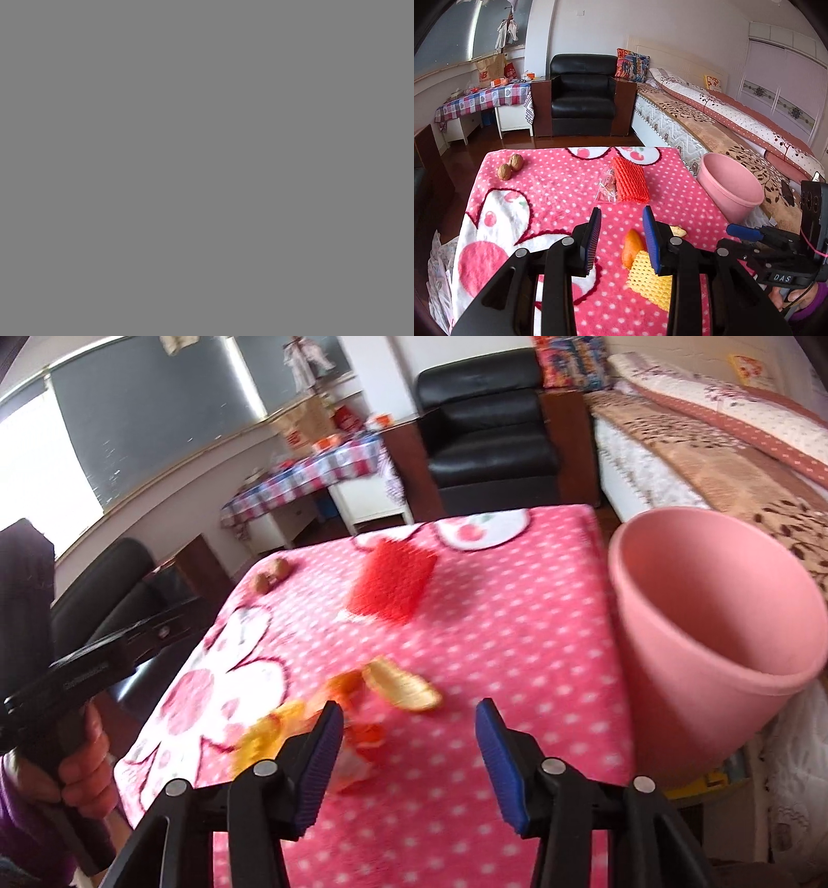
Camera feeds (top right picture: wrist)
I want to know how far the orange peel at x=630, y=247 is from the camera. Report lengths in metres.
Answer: Estimated at 0.21 metres.
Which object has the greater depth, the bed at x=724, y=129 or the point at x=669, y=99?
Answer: I'd go with the point at x=669, y=99.
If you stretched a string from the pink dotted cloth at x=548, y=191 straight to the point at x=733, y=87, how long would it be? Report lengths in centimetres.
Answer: ~323 centimetres
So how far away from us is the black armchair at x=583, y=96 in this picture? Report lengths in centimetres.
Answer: It's roughly 133 centimetres from the lens.
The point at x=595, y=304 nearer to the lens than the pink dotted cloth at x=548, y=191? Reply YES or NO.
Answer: YES
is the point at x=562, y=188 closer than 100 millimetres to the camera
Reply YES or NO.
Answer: NO
